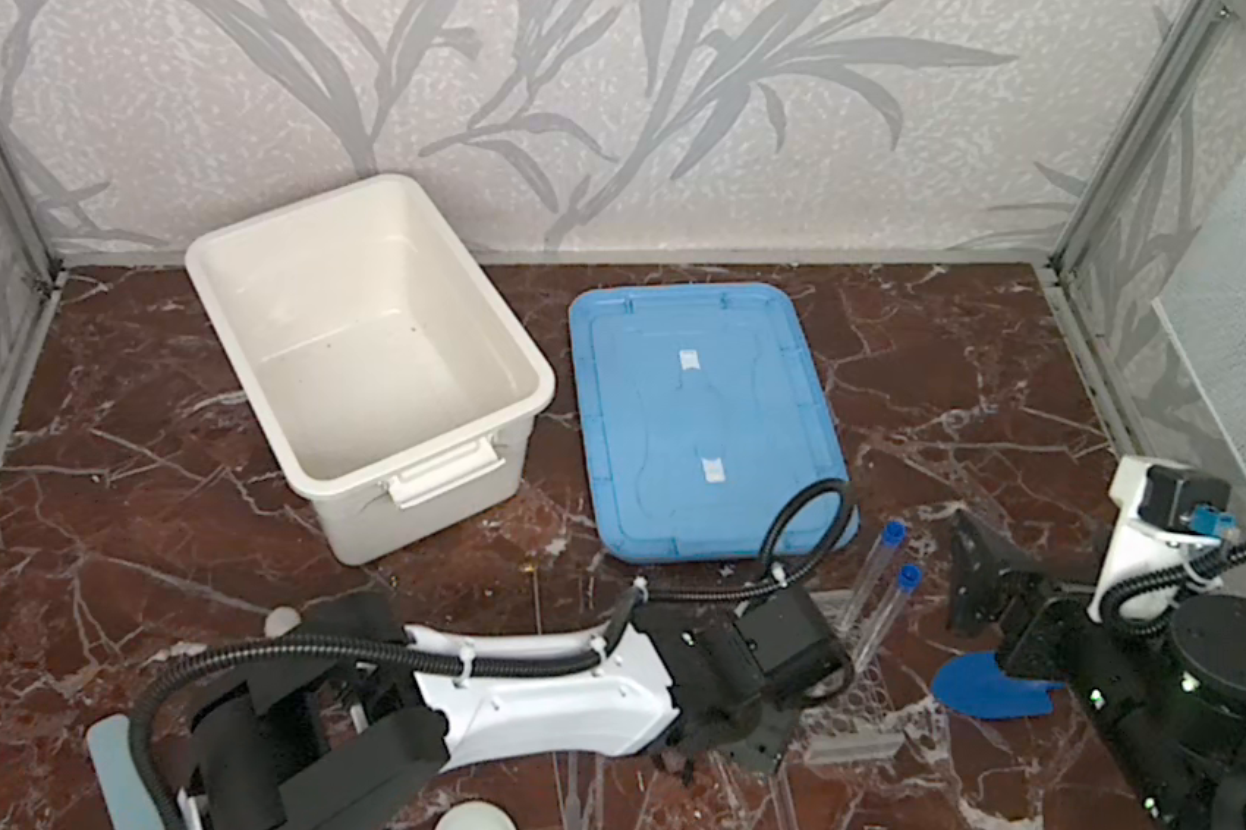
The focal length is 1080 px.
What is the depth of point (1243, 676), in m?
0.469
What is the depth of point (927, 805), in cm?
85.7
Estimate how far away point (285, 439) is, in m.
0.870
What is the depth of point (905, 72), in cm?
109.9
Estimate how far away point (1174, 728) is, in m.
0.502
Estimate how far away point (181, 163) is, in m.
1.174
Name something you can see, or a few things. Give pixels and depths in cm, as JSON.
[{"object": "white plastic storage bin", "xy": [402, 390], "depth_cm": 111.8}]
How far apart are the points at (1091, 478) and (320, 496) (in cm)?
75.0
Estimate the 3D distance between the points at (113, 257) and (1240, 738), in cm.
114.7
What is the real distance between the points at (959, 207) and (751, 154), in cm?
26.4
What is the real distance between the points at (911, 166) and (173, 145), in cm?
80.7
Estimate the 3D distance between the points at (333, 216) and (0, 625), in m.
0.479
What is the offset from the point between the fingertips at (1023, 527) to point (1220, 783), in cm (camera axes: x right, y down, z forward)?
-0.7, 8.4, -20.2
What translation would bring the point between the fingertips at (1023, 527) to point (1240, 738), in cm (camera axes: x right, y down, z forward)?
-0.5, 6.0, -21.2
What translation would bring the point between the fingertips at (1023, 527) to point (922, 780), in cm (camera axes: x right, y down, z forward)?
0.3, 23.2, 17.7
